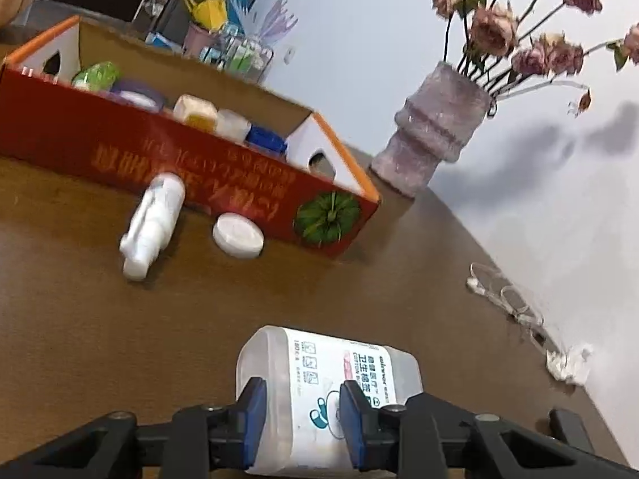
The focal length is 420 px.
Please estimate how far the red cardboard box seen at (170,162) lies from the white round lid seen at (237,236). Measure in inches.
The distance is about 2.9 in.
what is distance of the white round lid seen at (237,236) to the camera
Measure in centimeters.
Its depth is about 31.4 cm.
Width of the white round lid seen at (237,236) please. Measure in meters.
The white round lid seen at (237,236): about 0.042 m.
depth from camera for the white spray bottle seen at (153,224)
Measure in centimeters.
About 24.5 cm from the camera.
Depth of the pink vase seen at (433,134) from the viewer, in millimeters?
648 mm or so.
